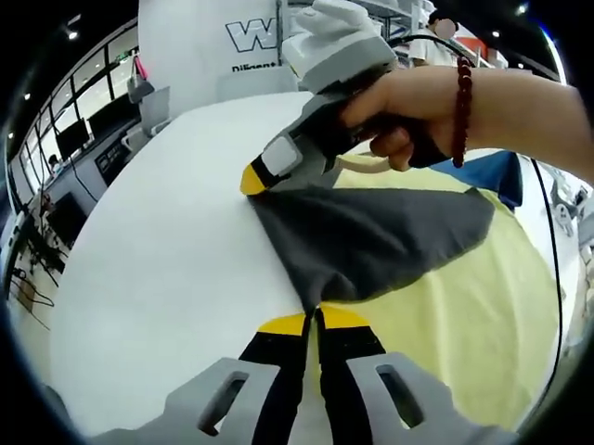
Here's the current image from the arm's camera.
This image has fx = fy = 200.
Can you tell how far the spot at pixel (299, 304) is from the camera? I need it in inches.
roughly 5.1 in

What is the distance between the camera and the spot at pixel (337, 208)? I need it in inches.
roughly 7.4 in

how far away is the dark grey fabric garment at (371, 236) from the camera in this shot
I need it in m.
roughly 0.162 m

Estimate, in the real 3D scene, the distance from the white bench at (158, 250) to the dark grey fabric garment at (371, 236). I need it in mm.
roughly 210 mm

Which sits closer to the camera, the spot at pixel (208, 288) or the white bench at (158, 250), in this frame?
the spot at pixel (208, 288)

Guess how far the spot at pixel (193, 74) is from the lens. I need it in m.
roughly 1.573 m

